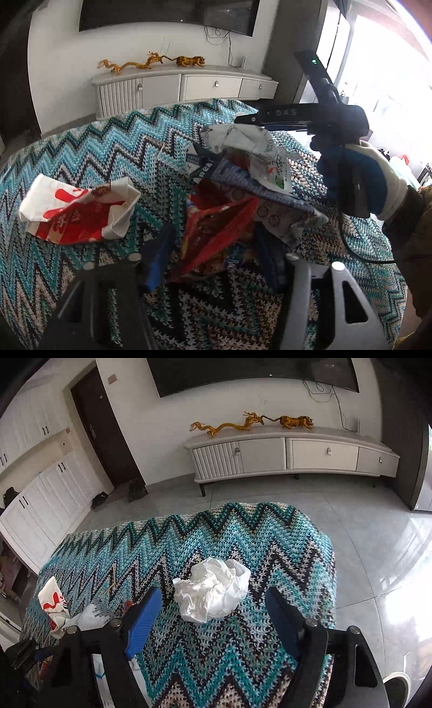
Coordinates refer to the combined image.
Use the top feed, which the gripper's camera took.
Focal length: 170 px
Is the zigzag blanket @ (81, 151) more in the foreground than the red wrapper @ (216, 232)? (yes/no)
no
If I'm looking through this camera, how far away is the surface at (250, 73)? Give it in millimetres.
It's 1419 millimetres away.
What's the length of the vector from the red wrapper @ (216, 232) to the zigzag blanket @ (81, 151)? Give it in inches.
Best guess: 8.6 inches.
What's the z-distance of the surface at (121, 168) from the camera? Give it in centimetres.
17.0 centimetres from the camera.
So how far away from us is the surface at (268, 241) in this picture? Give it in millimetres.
It's roughly 86 millimetres from the lens.
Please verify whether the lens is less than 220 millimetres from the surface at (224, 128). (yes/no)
yes
